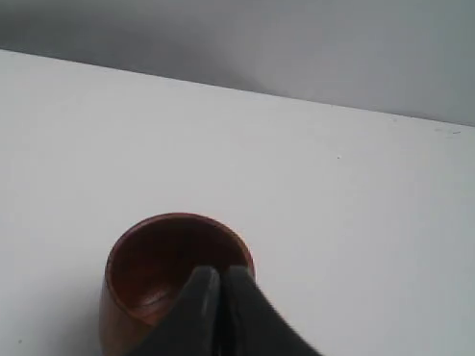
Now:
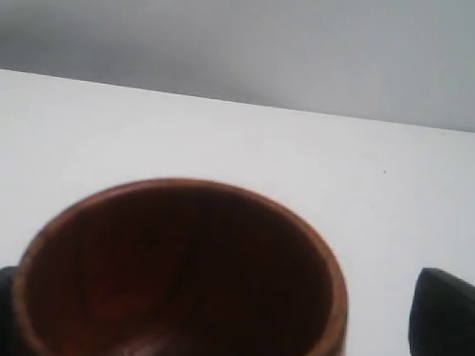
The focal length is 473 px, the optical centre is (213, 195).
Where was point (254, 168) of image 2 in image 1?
[238, 156]
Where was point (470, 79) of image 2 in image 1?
[422, 77]
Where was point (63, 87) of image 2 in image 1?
[90, 75]
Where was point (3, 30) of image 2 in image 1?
[36, 17]
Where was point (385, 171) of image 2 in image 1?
[340, 158]
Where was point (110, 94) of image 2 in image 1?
[127, 83]
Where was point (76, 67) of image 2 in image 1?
[98, 50]
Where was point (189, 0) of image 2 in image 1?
[193, 1]
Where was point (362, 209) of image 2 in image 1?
[315, 192]
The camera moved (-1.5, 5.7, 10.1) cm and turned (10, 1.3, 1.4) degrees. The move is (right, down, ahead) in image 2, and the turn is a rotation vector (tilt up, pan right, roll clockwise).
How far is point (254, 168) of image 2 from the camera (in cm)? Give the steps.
Same point in image 1: (238, 156)
Lens distortion: small
Corrected for the turn = (238, 156) rotated by (-10, -1.3, -1.4) degrees = (227, 238)
Parallax in y = 238 - 168 = 70 px
Pixels from centre = 238 - 195 = 43 px
Depth = (focal length * move down - pixels from centre * move ahead) / parallax = (473 * 5.7 - 43 * 10.1) / 70 = (2696.1 - 434.3) / 70 = 2261.8 / 70 = 32.3 cm
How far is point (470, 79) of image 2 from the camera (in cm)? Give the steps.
Same point in image 1: (422, 77)
Lens distortion: small
Corrected for the turn = (422, 77) rotated by (-10, -1.3, -1.4) degrees = (402, 158)
Parallax in y = 158 - 79 = 79 px
Pixels from centre = 158 - 195 = -37 px
Depth = (focal length * move down - pixels from centre * move ahead) / parallax = (473 * 5.7 - (-37) * 10.1) / 79 = (2696.1 - (-373.7)) / 79 = 3069.8 / 79 = 38.9 cm
